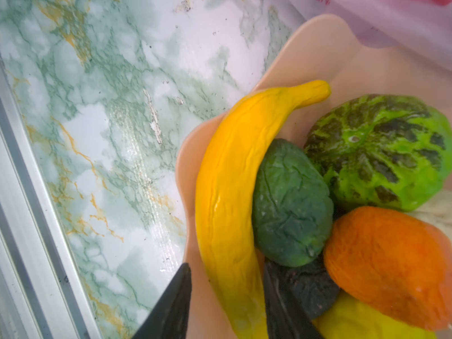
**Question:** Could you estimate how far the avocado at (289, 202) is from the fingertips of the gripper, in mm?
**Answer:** Around 48 mm.

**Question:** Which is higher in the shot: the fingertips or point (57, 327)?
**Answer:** The fingertips.

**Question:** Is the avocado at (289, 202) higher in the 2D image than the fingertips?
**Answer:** Yes.

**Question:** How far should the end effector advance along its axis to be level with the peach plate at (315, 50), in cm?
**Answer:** Around 6.3 cm.

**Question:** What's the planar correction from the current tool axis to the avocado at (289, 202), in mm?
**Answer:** Right: 35 mm, then up: 27 mm.

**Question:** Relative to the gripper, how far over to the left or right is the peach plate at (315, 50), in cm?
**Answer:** Right: 5.3 cm.

